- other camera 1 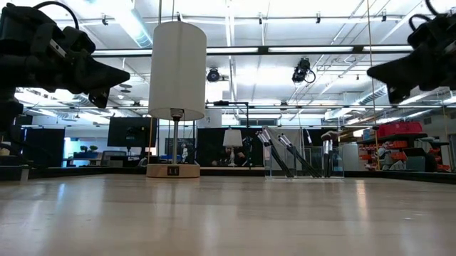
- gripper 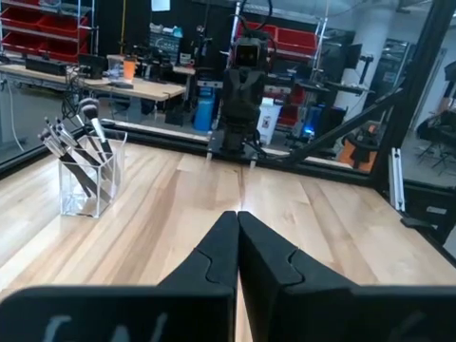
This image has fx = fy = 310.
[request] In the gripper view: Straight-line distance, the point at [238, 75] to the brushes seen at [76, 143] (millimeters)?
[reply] 299 mm
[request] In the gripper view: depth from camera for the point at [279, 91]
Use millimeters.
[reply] 579 mm
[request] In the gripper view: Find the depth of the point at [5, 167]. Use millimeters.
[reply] 488 mm
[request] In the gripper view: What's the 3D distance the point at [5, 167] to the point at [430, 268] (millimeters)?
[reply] 696 mm
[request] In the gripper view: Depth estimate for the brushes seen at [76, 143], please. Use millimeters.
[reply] 451 mm
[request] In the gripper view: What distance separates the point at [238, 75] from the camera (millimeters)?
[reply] 557 mm
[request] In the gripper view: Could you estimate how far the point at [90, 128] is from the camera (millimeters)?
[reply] 551 mm
